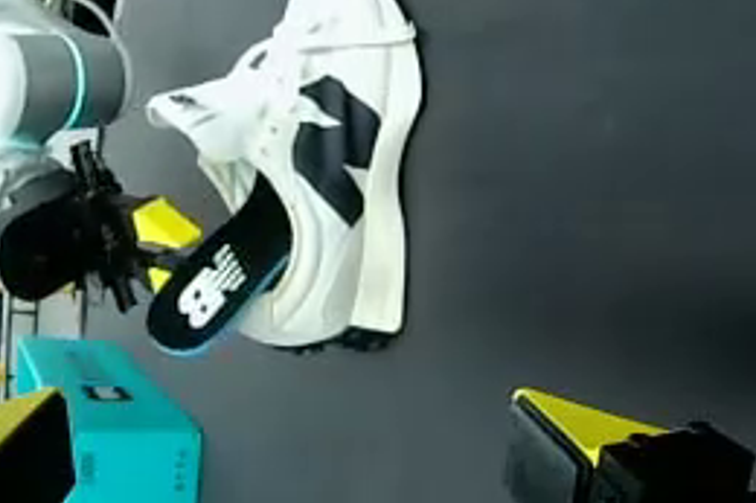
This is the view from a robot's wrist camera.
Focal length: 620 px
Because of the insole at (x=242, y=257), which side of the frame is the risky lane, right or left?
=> Left
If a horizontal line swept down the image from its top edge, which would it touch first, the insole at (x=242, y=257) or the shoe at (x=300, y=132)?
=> The shoe
